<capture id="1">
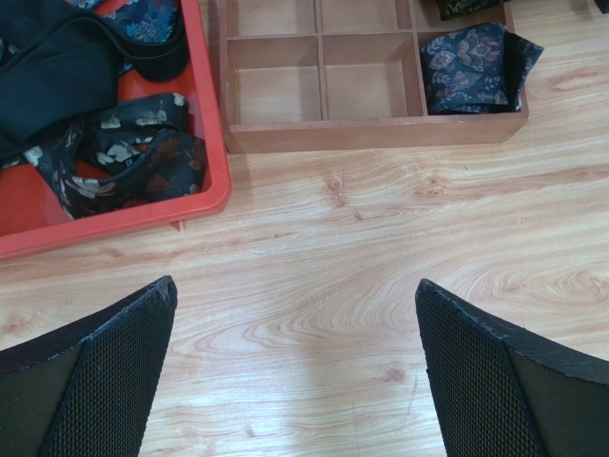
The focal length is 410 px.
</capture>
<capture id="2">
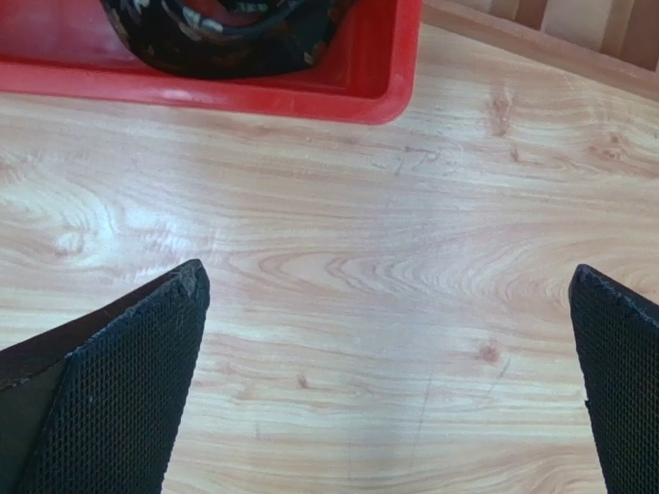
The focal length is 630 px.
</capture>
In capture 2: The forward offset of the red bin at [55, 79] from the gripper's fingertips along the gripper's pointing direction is 0.137m.
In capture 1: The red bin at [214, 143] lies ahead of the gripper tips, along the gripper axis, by 0.173m.
